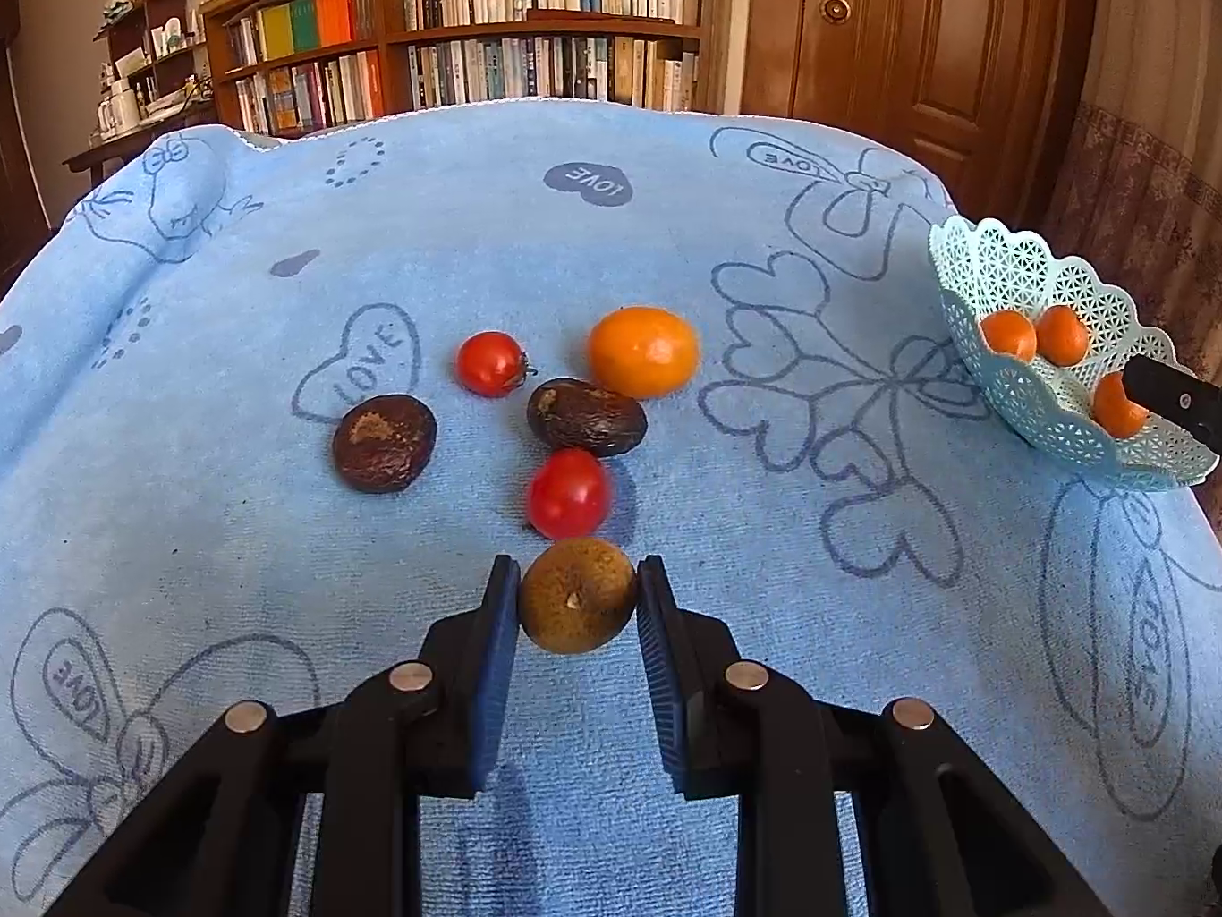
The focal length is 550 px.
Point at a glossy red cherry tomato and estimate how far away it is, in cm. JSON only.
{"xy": [570, 493], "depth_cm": 16.5}
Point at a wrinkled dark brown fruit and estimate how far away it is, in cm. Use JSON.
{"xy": [586, 416], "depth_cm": 17.9}
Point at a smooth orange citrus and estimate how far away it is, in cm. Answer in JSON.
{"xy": [644, 351], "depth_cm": 20.5}
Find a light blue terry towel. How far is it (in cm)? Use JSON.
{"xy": [240, 529], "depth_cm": 17.2}
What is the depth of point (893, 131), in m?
1.000
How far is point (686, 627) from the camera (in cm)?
9.1
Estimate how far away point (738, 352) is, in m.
0.242
